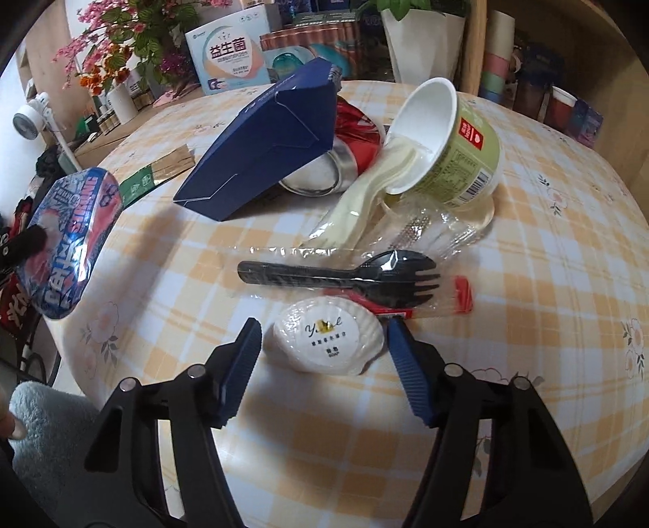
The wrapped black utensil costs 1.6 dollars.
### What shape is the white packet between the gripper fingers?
Rounded, like a scallop shell

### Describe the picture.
A black two-fingered gripper faces a checked tablecloth holding a pile of items, including a wrapped black utensil, a tipped cup, a can and a dark blue box, with plants and boxes behind.

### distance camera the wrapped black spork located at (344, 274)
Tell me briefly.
Maybe 0.125 metres.

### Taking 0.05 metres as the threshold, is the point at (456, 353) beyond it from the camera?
Yes

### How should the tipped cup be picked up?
Gently, without squeezing its sides

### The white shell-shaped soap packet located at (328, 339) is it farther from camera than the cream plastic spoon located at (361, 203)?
No

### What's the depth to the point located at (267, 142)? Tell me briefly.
Roughly 0.124 metres.

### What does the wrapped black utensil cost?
It costs 1.6 dollars.

